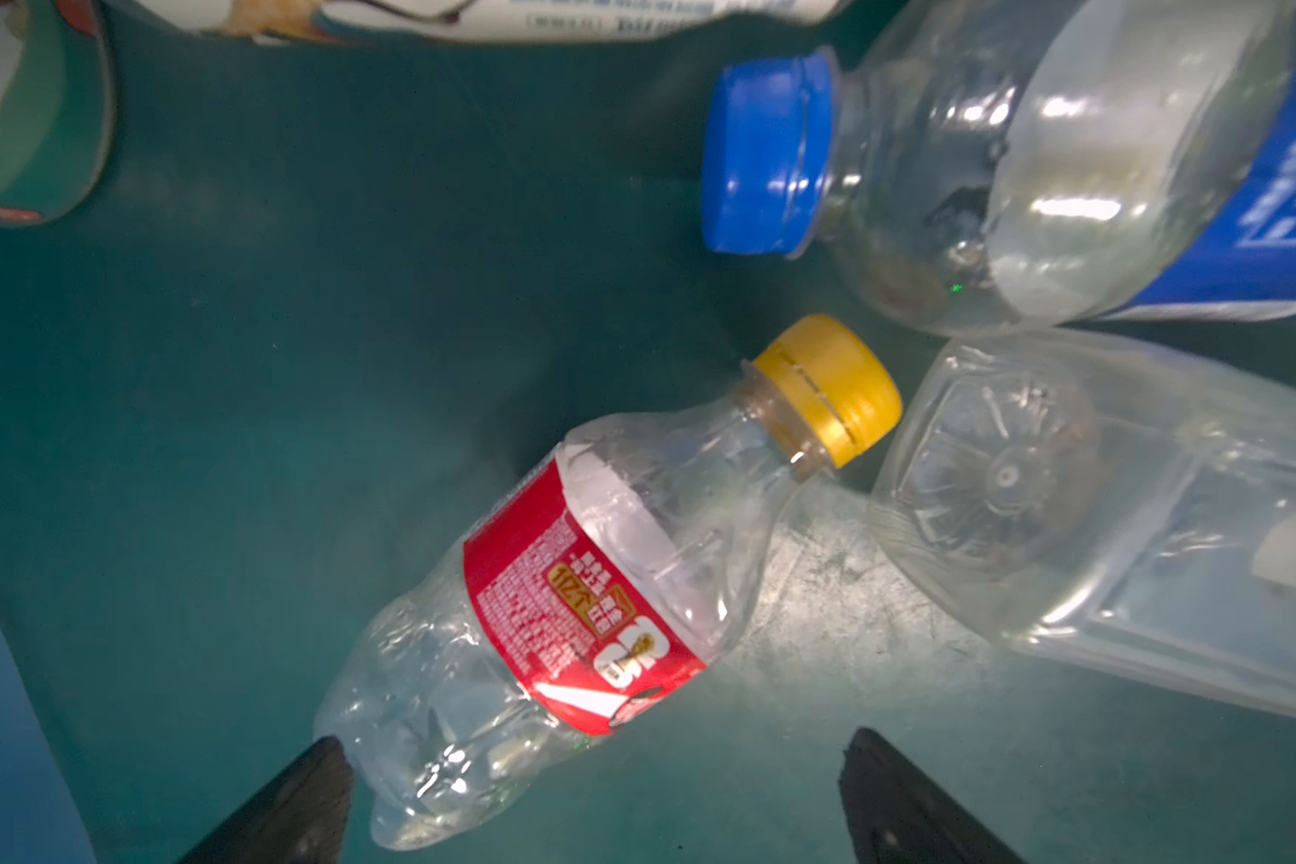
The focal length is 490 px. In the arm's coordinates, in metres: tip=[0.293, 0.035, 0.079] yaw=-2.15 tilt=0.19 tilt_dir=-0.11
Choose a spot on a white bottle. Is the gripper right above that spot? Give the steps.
White bottle: at (584, 602)
Going straight down, the gripper lands at: (592, 705)
Gap right in the picture ≈ -0.002 m
Gap up in the picture ≈ 0.023 m
Picture right, in the arm's axes = (cos(yaw), sin(yaw)) = (cos(-2.15), sin(-2.15)) = (-0.547, -0.837)
Picture up, in the arm's axes = (-sin(yaw), cos(yaw)) = (0.837, -0.547)
Move = gap right × picture right + gap up × picture up = -0.002 × (-0.547, -0.837) + 0.023 × (0.837, -0.547) = (0.020, -0.011) m
Goal = tip + move = (0.293, 0.035) + (0.020, -0.011) = (0.313, 0.024) m
Distance to move = √(0.020² + (-0.011)²) = 0.023 m
Lined up (within 0.02 m)? 0.023 ≥ 0.02, so no
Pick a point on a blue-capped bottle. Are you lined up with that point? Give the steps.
Blue-capped bottle: at (1049, 164)
Going straight down, the gripper lands at: (592, 705)
Gap right in the picture ≈ 0.070 m
Gap up in the picture ≈ 0.096 m
Picture right, in the arm's axes = (cos(yaw), sin(yaw)) = (cos(-2.15), sin(-2.15)) = (-0.547, -0.837)
Picture up, in the arm's axes = (-sin(yaw), cos(yaw)) = (0.837, -0.547)
Move = gap right × picture right + gap up × picture up = 0.070 × (-0.547, -0.837) + 0.096 × (0.837, -0.547) = (0.042, -0.111) m
Goal = tip + move = (0.293, 0.035) + (0.042, -0.111) = (0.335, -0.076) m
Distance to move = √(0.042² + (-0.111)²) = 0.119 m
Lined up (within 0.02 m)? 0.119 ≥ 0.02, so no
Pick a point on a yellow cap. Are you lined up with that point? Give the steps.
Yellow cap: at (824, 369)
Going straight down, the gripper lands at: (592, 705)
Gap right in the picture ≈ 0.044 m
Gap up in the picture ≈ 0.066 m
Picture right, in the arm's axes = (cos(yaw), sin(yaw)) = (cos(-2.15), sin(-2.15)) = (-0.547, -0.837)
Picture up, in the arm's axes = (-sin(yaw), cos(yaw)) = (0.837, -0.547)
Move = gap right × picture right + gap up × picture up = 0.044 × (-0.547, -0.837) + 0.066 × (0.837, -0.547) = (0.031, -0.073) m
Goal = tip + move = (0.293, 0.035) + (0.031, -0.073) = (0.324, -0.038) m
Distance to move = √(0.031² + (-0.073)²) = 0.079 m
Lined up (within 0.02 m)? 0.079 ≥ 0.02, so no
